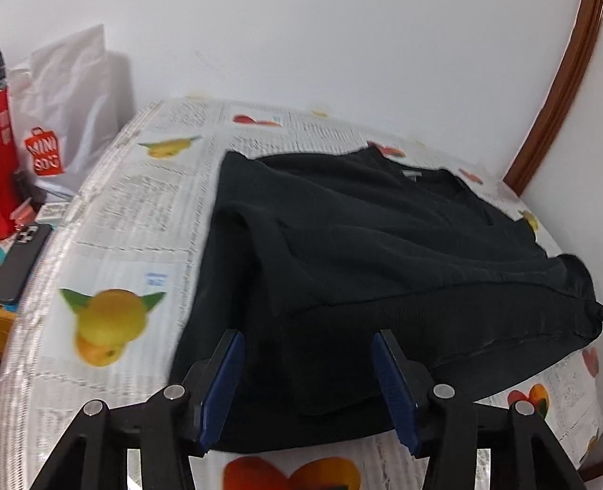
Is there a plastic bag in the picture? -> Yes, at the upper left.
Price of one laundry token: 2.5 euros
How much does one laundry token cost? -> One laundry token costs 2.5 euros.
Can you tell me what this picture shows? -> A dark long-sleeved garment lies partly folded on a table covered with a fruit-print cloth, with two black and blue gripper fingers reaching in from the bottom and a white bag at the left.
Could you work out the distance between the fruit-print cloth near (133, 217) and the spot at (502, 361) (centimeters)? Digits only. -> 35.5
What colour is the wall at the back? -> White
